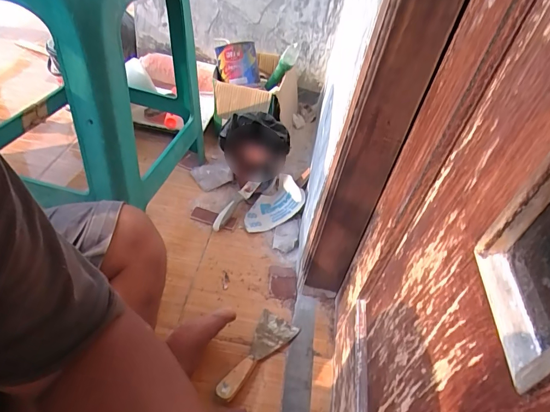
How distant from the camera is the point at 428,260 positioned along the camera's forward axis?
346mm

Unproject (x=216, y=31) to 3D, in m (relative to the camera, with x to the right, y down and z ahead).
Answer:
(-0.165, -0.493, 1.078)

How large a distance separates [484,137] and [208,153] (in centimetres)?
74.7

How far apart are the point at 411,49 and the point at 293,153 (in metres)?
0.64

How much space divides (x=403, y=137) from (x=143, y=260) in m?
0.35

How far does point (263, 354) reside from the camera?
0.60m

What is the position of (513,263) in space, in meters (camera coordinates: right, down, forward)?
(0.150, 0.036, 0.239)

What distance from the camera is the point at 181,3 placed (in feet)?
2.20

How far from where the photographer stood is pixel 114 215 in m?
0.46

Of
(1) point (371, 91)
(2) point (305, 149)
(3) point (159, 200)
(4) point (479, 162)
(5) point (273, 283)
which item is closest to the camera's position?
(4) point (479, 162)

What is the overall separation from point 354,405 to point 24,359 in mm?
356

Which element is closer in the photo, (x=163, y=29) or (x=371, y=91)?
(x=371, y=91)

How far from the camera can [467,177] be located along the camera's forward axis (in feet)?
1.00

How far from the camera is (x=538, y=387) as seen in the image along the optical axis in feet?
0.60

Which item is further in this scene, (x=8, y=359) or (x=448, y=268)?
(x=448, y=268)

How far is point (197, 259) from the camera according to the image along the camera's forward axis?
2.388 ft

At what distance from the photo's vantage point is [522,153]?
24.1cm

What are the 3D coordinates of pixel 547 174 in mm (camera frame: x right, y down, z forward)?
(149, -18, 208)

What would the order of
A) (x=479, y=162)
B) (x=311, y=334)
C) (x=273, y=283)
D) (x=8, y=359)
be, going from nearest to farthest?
(x=8, y=359), (x=479, y=162), (x=311, y=334), (x=273, y=283)

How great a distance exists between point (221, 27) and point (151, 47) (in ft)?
0.83

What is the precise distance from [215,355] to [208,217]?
0.30m

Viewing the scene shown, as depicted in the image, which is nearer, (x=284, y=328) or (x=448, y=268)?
(x=448, y=268)

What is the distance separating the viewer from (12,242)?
0.23 metres
